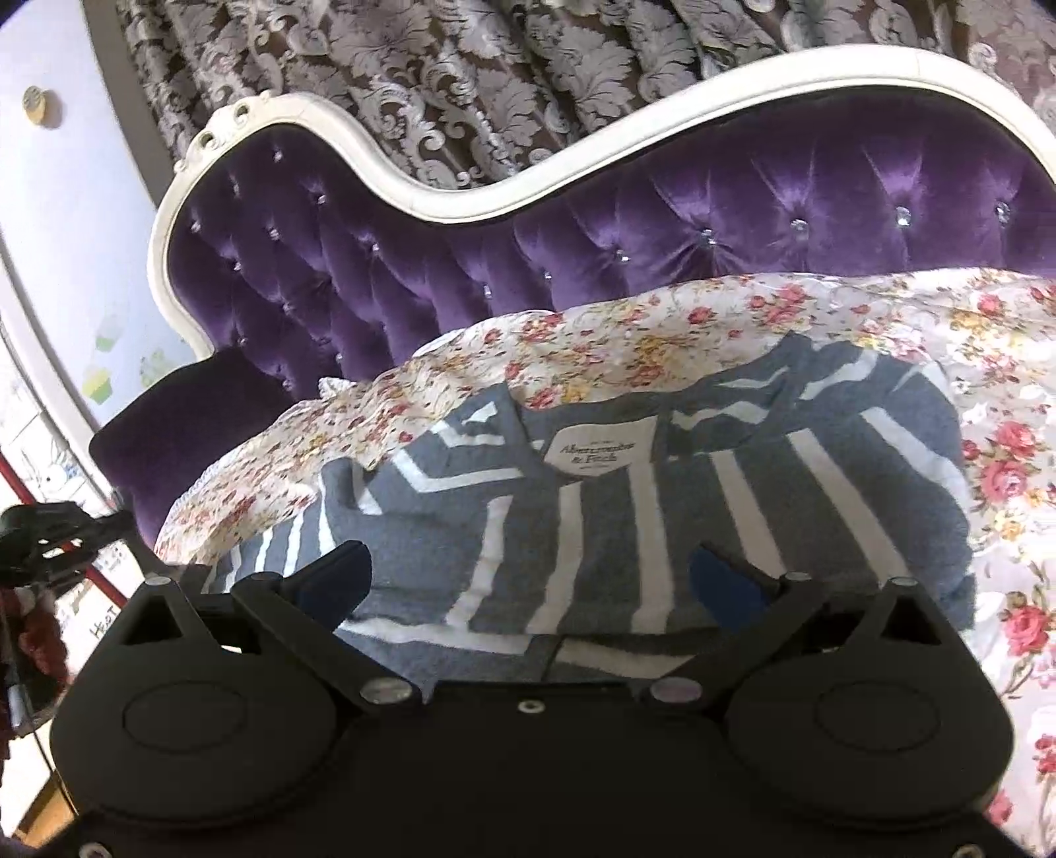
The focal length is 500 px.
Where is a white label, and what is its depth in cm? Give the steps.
Pixel: (588, 448)
Edge pixels: (545, 455), (652, 442)
Span in pixels = sqrt((652 - 545)**2 + (455 - 442)**2) = 108 px
Real span ~ 6.5 cm
Depth = focal length * real span / span in pixels = 500 * 6.5 / 108 = 30.1 cm
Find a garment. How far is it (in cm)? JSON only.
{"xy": [493, 546], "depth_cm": 23.0}
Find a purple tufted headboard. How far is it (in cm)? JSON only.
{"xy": [302, 275], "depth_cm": 66.1}
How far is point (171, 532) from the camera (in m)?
0.529
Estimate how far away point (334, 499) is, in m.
0.327
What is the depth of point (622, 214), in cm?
42.7
